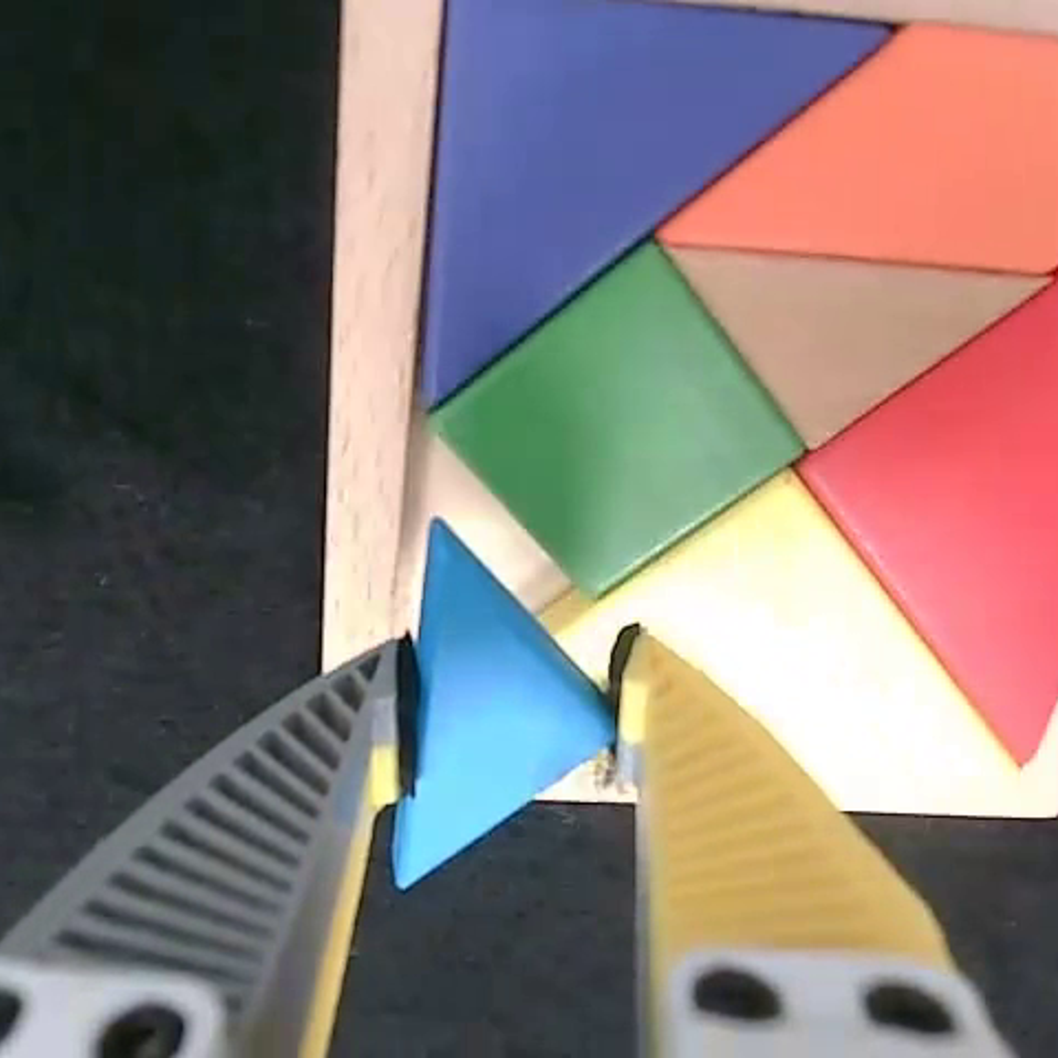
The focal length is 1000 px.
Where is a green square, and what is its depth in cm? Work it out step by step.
Location: (613, 430)
Edge pixels: (509, 510), (729, 344)
Span in the image = sqrt((729 - 509)^2 + (510 - 344)^2) = 276 px
True span ≈ 3.5 cm
Depth = focal length * true span / span in the image = 1000 * 3.5 / 276 = 12.7 cm
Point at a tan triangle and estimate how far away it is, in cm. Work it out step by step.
Location: (845, 331)
Edge pixels: (844, 429), (858, 260)
Span in the image = sqrt((858 - 844)^2 + (429 - 260)^2) = 170 px
True span ≈ 2.2 cm
Depth = focal length * true span / span in the image = 1000 * 2.2 / 170 = 12.9 cm
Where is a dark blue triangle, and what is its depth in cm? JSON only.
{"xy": [602, 133], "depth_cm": 11.3}
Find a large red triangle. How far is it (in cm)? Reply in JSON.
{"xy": [999, 488], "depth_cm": 13.8}
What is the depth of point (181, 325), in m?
0.127
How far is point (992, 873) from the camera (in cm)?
17.7
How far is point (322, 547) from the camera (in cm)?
14.2
